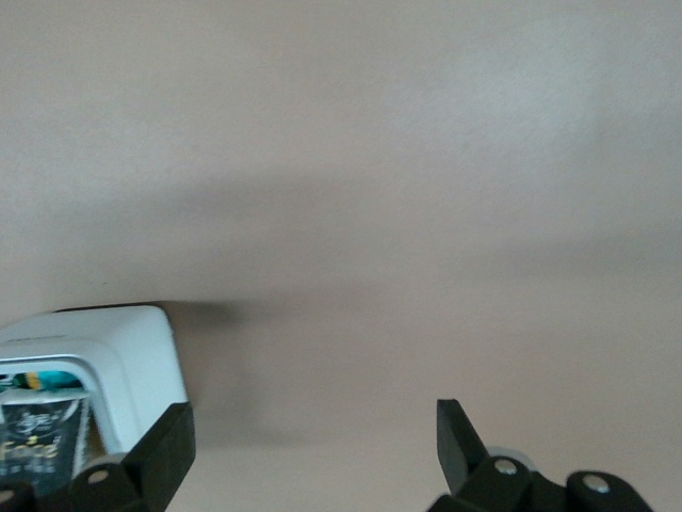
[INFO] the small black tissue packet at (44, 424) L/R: left
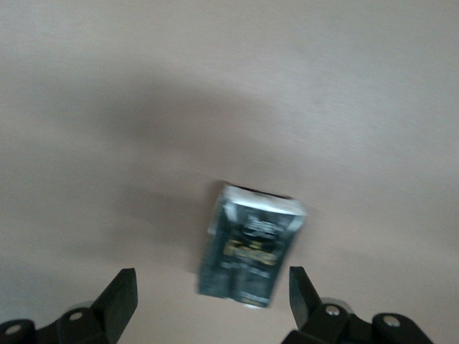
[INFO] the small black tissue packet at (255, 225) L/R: right
